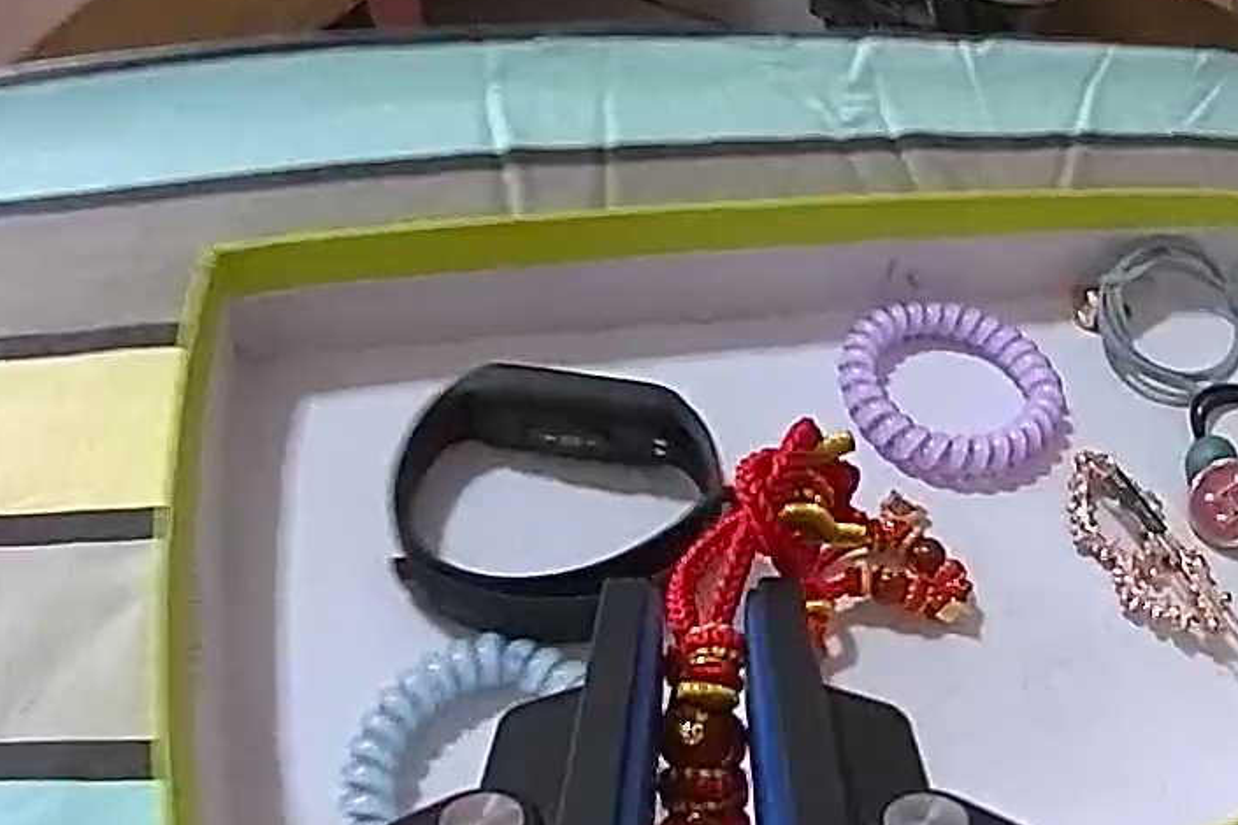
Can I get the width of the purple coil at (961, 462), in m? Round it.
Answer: 0.05
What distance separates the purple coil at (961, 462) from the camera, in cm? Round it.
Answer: 23
